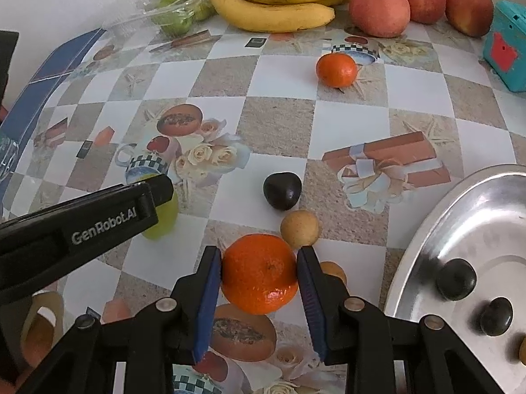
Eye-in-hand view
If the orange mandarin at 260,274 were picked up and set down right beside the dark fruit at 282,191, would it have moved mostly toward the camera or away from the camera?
away from the camera
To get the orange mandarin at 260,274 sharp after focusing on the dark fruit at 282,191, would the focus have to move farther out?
no
